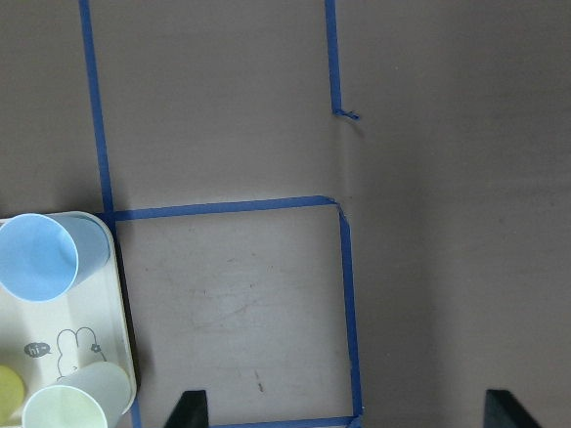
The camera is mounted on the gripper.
Operator: You're trying to reach the cup at (70, 417). Move left or right?
Robot: Left
Operator: Along the approach axis only, how far from the fingertips to the cup at (70, 417)? Roughly is fine.
Robot: Approx. 28 cm
Operator: Based on the wrist camera, what up or down move of the end effector aligns it with the cup at (70, 417)? Roughly is fine.
Robot: 16 cm down
